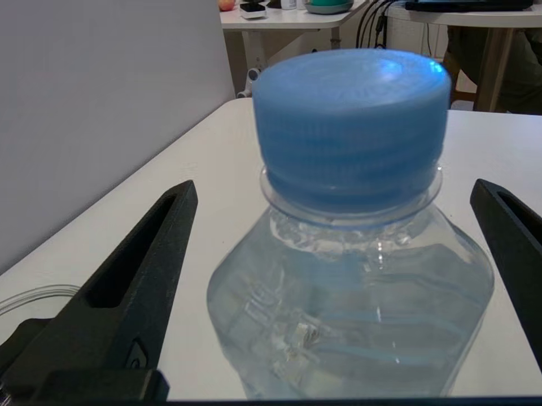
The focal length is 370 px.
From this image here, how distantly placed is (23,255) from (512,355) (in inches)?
14.37

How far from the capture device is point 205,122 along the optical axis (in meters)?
0.51

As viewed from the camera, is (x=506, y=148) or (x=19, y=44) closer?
(x=19, y=44)

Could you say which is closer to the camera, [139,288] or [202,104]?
[139,288]

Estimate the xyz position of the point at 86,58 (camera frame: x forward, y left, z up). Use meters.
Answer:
(0.345, 0.163, 0.129)

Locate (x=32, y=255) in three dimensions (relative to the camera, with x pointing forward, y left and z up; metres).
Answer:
(0.319, 0.194, -0.044)

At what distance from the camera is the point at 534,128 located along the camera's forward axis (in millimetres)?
380

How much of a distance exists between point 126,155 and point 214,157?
0.298 ft

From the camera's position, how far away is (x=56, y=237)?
335 mm

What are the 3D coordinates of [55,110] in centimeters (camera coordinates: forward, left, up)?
(32.6, 17.9, 7.7)

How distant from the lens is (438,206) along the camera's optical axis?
0.967 ft

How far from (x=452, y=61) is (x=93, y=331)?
215.0 centimetres

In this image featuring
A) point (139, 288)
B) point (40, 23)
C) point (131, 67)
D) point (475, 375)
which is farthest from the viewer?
point (131, 67)

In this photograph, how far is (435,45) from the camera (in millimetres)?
2657

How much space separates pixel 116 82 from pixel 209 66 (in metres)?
0.17

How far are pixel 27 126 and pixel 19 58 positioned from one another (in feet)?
0.16

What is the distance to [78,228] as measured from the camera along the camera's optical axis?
342 mm

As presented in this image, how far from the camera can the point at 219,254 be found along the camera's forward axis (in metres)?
0.29

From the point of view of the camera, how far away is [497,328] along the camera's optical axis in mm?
197

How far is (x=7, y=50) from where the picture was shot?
0.945 feet

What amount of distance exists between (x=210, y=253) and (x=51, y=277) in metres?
0.12

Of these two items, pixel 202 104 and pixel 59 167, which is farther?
pixel 202 104

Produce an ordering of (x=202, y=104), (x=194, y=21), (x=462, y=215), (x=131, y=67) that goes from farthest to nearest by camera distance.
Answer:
(x=202, y=104) → (x=194, y=21) → (x=131, y=67) → (x=462, y=215)
